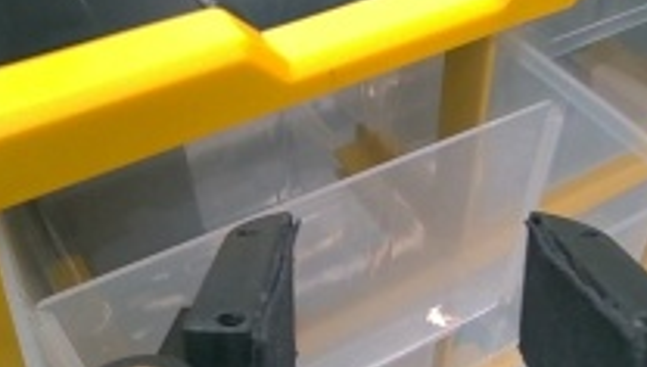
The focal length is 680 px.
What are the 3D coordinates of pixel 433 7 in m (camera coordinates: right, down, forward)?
(0.024, -0.038, 0.148)

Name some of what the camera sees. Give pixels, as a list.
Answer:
- pulled-out clear drawer (486, 169)

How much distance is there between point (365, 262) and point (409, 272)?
1.5 centimetres

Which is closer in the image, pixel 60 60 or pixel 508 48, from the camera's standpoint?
pixel 60 60

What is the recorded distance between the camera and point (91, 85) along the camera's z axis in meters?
0.116

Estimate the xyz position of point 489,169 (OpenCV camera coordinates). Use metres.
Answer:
(0.037, -0.003, 0.150)

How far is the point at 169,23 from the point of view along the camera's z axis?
0.425ft

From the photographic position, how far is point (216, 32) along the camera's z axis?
0.127 metres

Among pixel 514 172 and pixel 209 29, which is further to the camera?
pixel 514 172

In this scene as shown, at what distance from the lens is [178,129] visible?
126 millimetres

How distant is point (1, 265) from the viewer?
0.371 ft

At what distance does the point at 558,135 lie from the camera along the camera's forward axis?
0.506ft

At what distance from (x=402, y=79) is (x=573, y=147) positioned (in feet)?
0.149

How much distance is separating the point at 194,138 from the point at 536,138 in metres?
0.076

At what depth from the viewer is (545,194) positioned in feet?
0.541

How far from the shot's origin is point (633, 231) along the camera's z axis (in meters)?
0.143

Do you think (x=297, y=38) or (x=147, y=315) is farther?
(x=297, y=38)

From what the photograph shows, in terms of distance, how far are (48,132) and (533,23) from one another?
113 mm
